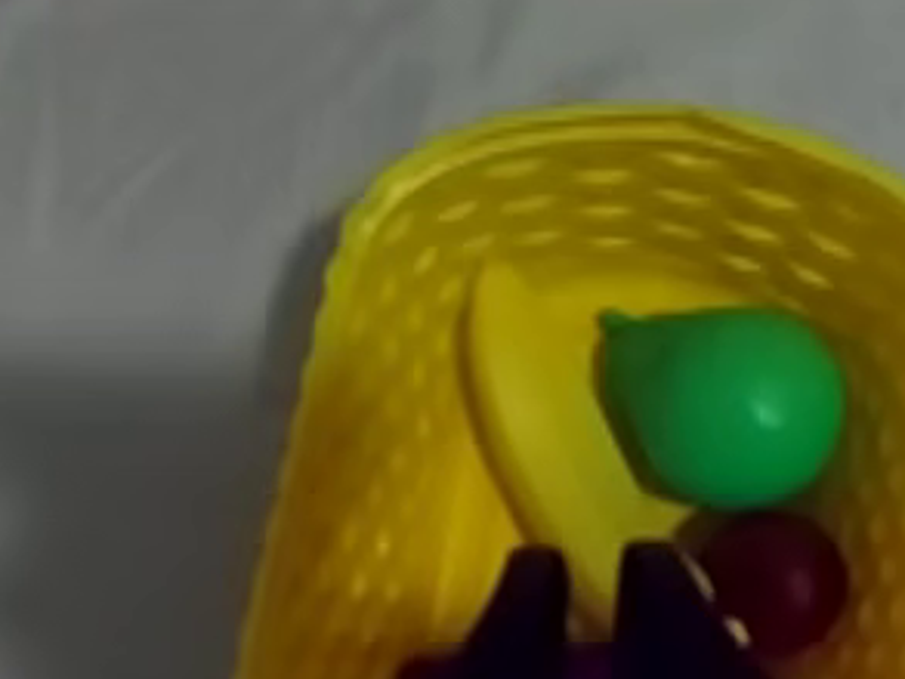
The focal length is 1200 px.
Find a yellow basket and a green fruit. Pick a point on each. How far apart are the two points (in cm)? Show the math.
Yellow basket: pixel (659, 208), depth ~ 38.6 cm
Green fruit: pixel (724, 378), depth ~ 37.2 cm
Offset in the image plane ~ 5.7 cm
Depth offset = 38.6 - 37.2 = 1.4 cm
Straight-line distance = sqrt(offset in the image plane**2 + depth offset**2) = sqrt(5.7**2 + 1.4**2) = 5.9 cm
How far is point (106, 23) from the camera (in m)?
0.506
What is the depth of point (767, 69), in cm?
47.7
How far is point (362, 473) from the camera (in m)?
0.356
